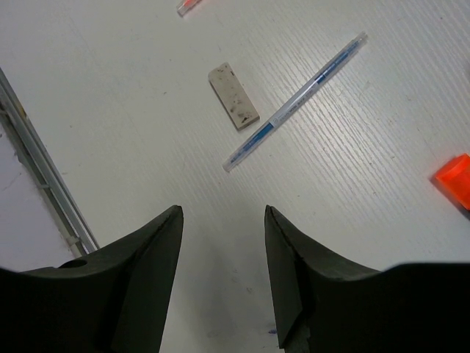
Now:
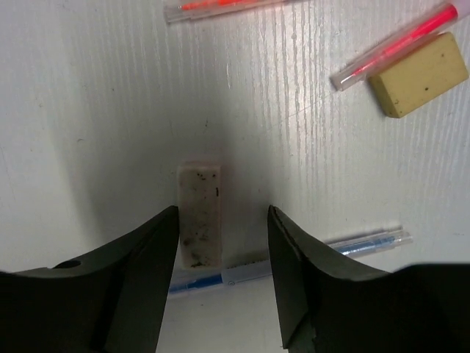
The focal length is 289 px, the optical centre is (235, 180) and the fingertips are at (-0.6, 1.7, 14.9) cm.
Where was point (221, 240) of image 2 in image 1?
[249, 98]
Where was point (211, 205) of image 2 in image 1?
[232, 81]
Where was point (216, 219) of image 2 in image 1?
[240, 88]
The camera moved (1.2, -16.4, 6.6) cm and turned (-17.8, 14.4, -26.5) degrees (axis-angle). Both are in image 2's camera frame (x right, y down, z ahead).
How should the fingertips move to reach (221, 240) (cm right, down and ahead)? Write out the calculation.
Match in image 1: (249, 98)
Lens distortion: small
With the camera's turn undone = (249, 98) rotated by (17.8, -14.4, 26.5) degrees = (238, -9)
Parallax in y = -9 − 240 = -249 px
Pixels from centre = -9 − 180 = -189 px
Depth = (focal length × move down − pixels from centre × move ahead) ÷ parallax = (289 × (-16.4) − (-189) × 6.6) ÷ (-249) = (-4739.6 − (-1247.4)) ÷ (-249) = -3492.2 ÷ (-249) = 14.0 cm
Right of the camera = (x − centre x) × depth ÷ focal length = (221 − 235) × 14.0 ÷ 289 = -0.7 cm
Down from the camera = (y − centre y) × depth ÷ focal length = (240 − 180) × 14.0 ÷ 289 = 2.9 cm
From the fingertips = (right, down, depth) − fingertips = (-0.7, 2.9, 14.0) − (-0.6, 1.7, 14.9) = (-0.1, 1.2, -0.9) cm
Between the fingers? yes
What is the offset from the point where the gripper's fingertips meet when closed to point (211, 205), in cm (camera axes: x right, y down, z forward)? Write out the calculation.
Match in image 1: (232, 81)
Lens distortion: small
With the camera's turn undone = (232, 81) rotated by (17.8, -14.4, 26.5) degrees = (230, -42)
Parallax in y = -42 − 205 = -247 px
Pixels from centre = -42 − 180 = -222 px
Depth = (focal length × move down − pixels from centre × move ahead) ÷ parallax = (289 × (-16.4) − (-222) × 6.6) ÷ (-247) = (-4739.6 − (-1465.2)) ÷ (-247) = -3274.4 ÷ (-247) = 13.3 cm
Right of the camera = (x − centre x) × depth ÷ focal length = (211 − 235) × 13.3 ÷ 289 = -1.1 cm
Down from the camera = (y − centre y) × depth ÷ focal length = (205 − 180) × 13.3 ÷ 289 = 1.2 cm
From the fingertips = (right, down, depth) − fingertips = (-1.1, 1.2, 13.3) − (-0.6, 1.7, 14.9) = (-0.5, -0.5, -1.6) cm
Between the fingers? maybe
